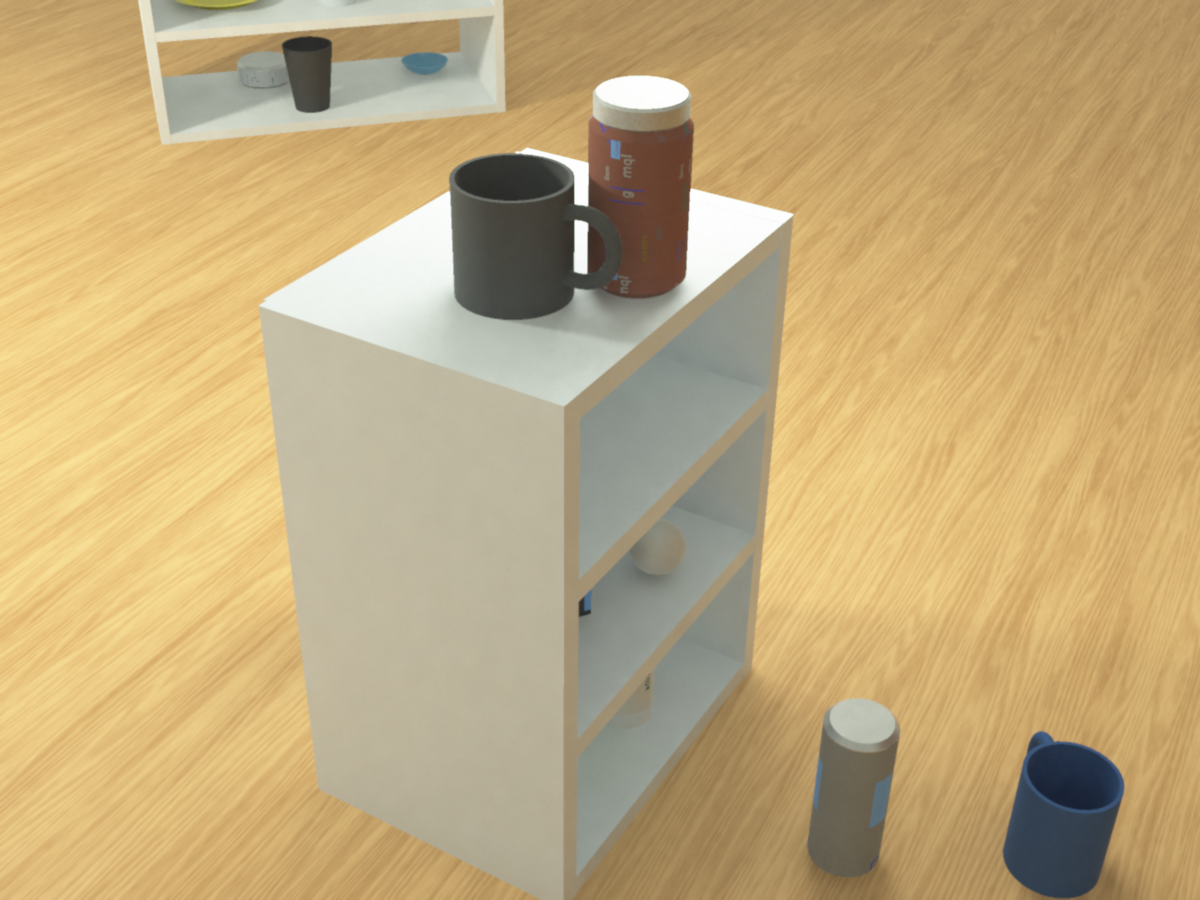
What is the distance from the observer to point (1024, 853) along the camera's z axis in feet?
3.554

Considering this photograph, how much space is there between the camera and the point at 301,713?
1235 mm

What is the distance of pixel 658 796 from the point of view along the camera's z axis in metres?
1.164

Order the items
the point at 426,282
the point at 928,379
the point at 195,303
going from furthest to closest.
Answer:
the point at 195,303 > the point at 928,379 > the point at 426,282

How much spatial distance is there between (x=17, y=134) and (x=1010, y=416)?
1531mm

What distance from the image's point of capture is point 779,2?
288.2cm

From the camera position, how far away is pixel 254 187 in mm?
2119

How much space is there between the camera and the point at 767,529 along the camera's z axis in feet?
4.781

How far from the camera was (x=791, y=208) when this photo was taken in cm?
208.6

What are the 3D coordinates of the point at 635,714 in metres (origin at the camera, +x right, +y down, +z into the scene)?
(0.028, 0.210, 1.194)

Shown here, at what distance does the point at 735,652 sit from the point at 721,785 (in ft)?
0.432

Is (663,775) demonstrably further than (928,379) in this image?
No

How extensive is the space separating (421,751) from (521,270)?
36.9 cm

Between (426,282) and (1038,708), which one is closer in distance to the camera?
(426,282)

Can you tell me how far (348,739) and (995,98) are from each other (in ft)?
5.807

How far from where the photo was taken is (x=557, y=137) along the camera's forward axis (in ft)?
7.519

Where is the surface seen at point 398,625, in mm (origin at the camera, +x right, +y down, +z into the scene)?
(-136, 118, 1014)
